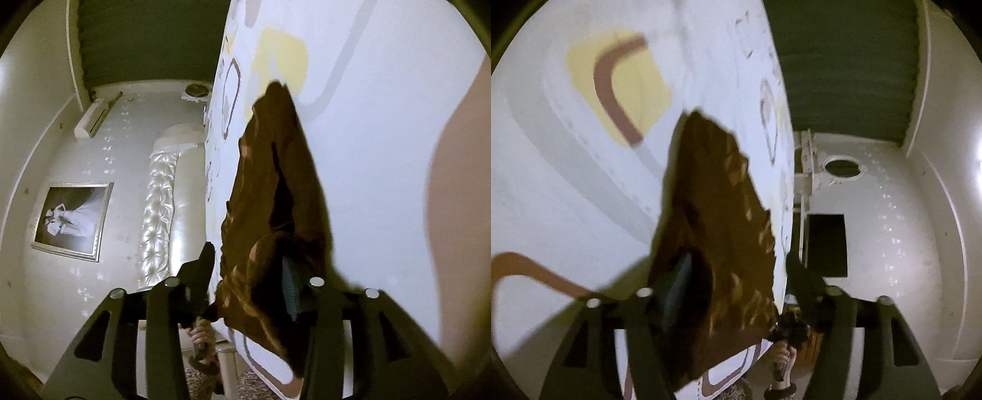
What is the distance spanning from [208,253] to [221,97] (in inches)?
30.78

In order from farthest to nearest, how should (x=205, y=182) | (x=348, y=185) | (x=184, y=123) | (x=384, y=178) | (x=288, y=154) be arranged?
(x=184, y=123) → (x=205, y=182) → (x=288, y=154) → (x=348, y=185) → (x=384, y=178)

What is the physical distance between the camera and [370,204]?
8.1cm

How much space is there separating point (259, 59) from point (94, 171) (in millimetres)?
2279

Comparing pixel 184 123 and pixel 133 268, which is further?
pixel 184 123

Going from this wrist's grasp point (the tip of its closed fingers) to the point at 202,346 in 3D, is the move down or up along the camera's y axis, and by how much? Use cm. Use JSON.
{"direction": "down", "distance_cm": 32.0}

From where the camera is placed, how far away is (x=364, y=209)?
8.5cm

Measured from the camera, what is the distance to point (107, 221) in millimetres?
1468

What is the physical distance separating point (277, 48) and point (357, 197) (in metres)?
0.212

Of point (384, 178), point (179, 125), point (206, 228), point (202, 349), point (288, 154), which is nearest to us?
point (384, 178)

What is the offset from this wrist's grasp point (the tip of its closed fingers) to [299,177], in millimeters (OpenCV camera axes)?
(40, -52, 8)

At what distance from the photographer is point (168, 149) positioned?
1.658 m

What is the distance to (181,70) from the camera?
2270 mm

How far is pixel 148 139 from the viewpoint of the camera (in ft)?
6.652

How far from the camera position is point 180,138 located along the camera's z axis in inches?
66.80

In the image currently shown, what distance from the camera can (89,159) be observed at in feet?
5.680

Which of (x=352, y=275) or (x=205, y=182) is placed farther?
(x=205, y=182)

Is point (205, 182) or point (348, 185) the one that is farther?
point (205, 182)

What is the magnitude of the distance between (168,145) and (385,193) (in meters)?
1.855

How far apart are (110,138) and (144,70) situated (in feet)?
3.951

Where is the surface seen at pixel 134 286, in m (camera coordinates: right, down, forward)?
(-0.927, 0.731, 1.258)

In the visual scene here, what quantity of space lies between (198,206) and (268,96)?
1.249 meters

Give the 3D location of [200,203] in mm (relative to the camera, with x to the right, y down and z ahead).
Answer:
(-335, 33, 1381)

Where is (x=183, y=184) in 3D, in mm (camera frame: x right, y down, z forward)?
(-503, -115, 1471)

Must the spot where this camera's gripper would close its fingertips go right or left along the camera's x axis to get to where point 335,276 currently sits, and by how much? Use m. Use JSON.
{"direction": "right", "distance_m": 0.056}

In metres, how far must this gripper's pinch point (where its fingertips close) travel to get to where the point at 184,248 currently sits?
1.191

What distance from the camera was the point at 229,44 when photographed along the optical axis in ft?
2.105
